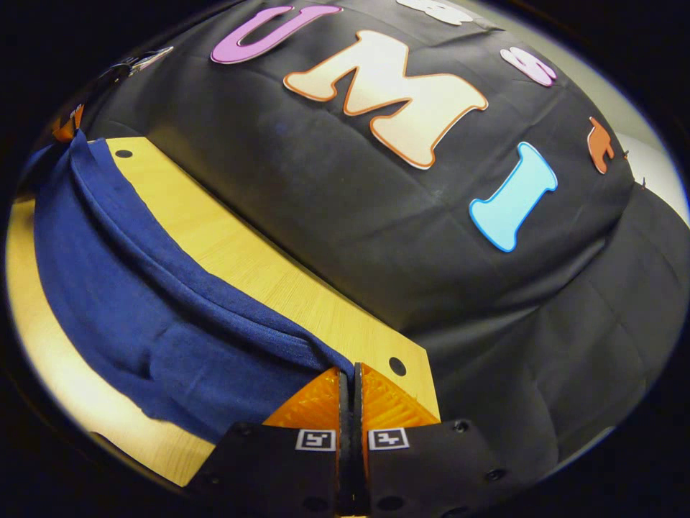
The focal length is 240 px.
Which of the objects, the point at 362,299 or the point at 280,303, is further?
the point at 362,299

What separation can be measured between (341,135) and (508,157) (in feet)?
1.175

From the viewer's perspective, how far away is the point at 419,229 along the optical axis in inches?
17.74

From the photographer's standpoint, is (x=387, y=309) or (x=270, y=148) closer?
(x=270, y=148)

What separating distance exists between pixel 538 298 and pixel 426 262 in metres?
0.465

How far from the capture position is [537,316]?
55.7 centimetres

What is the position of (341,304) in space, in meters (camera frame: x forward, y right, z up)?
(0.516, -0.008, -0.119)

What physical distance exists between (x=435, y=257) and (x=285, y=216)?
1.116ft

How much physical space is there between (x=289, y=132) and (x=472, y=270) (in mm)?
530

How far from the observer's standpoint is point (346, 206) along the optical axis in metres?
0.443

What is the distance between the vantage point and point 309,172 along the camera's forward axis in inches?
16.34

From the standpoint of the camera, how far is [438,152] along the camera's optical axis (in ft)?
1.215

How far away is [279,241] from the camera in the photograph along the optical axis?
1.649ft

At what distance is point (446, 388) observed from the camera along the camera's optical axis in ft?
2.309

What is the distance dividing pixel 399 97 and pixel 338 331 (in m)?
0.531

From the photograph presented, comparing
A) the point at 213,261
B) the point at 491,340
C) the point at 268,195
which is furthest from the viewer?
the point at 491,340

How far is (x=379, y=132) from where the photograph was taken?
364 mm

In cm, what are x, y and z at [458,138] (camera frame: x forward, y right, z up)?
(35.0, 22.0, 27.0)

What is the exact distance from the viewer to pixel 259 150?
0.398m

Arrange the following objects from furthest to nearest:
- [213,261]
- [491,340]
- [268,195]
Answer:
[491,340]
[268,195]
[213,261]

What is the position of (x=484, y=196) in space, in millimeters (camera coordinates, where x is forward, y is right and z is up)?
(402, 293, 151)

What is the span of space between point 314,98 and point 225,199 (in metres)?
0.320

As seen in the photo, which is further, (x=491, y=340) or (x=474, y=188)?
(x=491, y=340)
